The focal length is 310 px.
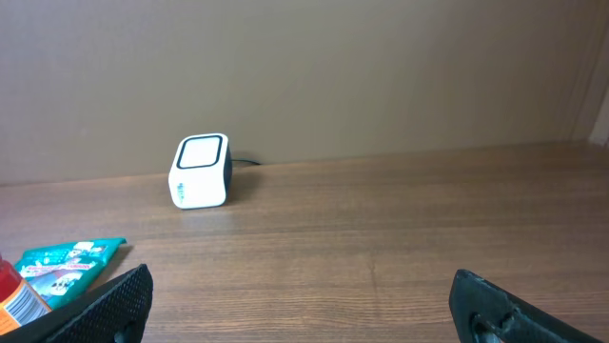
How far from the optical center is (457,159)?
0.582 m

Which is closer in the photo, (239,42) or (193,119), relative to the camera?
(239,42)

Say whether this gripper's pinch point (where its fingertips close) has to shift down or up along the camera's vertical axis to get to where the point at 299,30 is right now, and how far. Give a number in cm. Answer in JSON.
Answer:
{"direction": "up", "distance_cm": 27.5}

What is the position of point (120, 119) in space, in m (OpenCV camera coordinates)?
(-0.358, -0.101, 0.607)

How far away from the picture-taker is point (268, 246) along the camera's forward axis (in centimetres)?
40.5

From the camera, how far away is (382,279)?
1.100 feet

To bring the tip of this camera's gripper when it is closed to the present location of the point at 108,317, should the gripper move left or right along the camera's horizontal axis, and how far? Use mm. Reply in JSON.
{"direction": "left", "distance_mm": 46}

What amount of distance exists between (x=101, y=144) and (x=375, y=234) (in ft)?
1.883

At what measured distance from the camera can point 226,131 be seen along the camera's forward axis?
0.615 metres

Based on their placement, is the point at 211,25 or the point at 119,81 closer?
the point at 211,25

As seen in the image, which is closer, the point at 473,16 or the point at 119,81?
the point at 473,16

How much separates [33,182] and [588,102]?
1144 mm

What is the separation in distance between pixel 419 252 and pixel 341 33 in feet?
1.244

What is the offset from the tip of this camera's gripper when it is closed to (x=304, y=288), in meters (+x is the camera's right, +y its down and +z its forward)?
(0.003, 0.093, 0.241)

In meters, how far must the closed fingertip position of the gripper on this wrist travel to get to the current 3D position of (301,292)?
0.254

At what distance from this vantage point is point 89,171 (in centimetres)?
65.9

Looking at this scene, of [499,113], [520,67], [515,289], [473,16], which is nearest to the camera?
[515,289]

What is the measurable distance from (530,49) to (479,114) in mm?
134

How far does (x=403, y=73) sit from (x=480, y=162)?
215 mm

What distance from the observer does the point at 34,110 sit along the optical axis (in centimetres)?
60.1

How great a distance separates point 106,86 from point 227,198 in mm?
323

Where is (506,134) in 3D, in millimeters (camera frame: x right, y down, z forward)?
(407, -71, 607)

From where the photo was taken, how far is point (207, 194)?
49.7 cm

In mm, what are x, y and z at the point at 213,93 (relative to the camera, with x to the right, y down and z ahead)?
(-166, -144, 582)

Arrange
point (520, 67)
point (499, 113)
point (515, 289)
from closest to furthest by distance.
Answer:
1. point (515, 289)
2. point (520, 67)
3. point (499, 113)

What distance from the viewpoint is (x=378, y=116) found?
0.596m

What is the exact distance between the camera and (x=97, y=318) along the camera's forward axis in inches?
2.76
